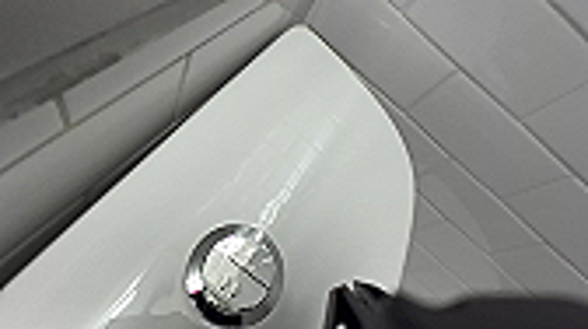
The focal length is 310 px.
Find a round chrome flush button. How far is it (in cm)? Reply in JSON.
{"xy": [236, 264], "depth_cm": 18.8}
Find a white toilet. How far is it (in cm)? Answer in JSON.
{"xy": [281, 162], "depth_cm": 23.1}
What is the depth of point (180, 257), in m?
0.18
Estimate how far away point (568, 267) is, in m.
0.38
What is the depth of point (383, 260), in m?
0.23
